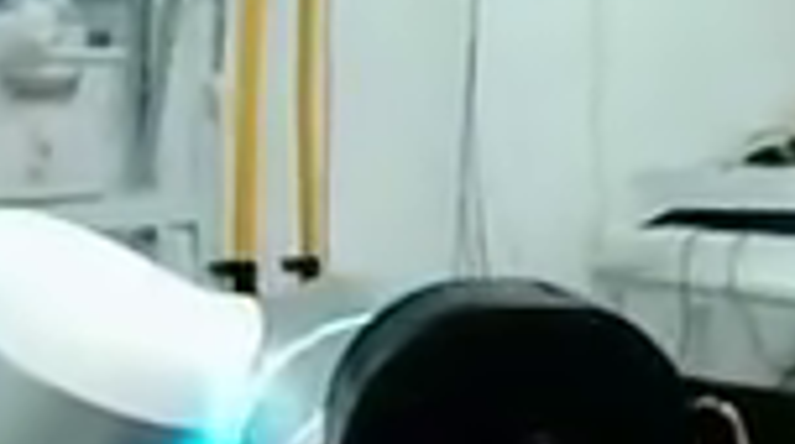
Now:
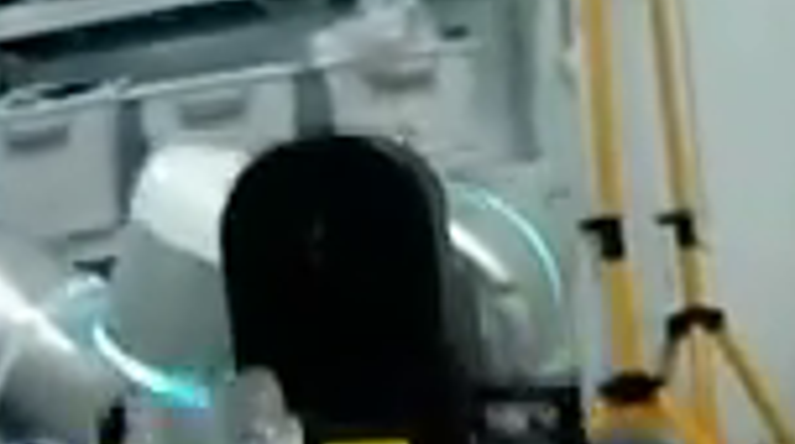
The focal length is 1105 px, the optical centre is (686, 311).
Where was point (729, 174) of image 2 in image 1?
[349, 222]
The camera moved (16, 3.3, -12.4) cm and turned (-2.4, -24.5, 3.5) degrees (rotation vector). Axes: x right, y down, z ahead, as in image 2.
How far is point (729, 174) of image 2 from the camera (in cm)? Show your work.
Match in image 1: (349, 222)
Lens distortion: too large to triangulate
Estimated depth: about 244.2 cm
